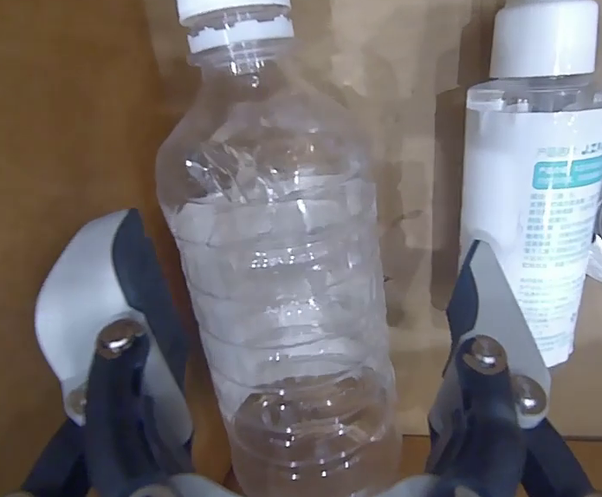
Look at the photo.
**Please report the distance between the lens and the white spray bottle @ x=542, y=188. Tell me briefly.**
Around 11.3 cm.

**Measure the spot at x=24, y=75 to the white spray bottle @ x=542, y=188, straight line. Answer in a sentence.**
I'd say 14.7 cm.

**farther from camera: the spot at x=162, y=94 or the spot at x=521, y=340? Answer in a sentence.**
That's the spot at x=162, y=94.

